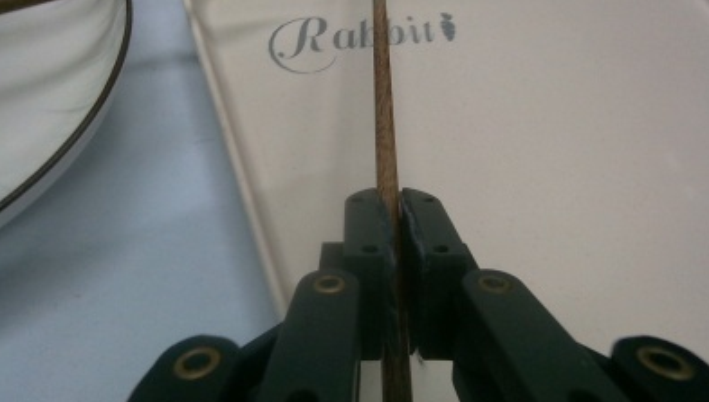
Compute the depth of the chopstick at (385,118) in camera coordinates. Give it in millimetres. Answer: 151 millimeters
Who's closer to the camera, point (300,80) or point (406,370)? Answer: Point (406,370)
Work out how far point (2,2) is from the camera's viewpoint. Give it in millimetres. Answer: 115 millimeters
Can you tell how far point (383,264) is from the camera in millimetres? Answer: 79 millimeters
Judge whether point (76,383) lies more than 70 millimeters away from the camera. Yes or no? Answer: Yes
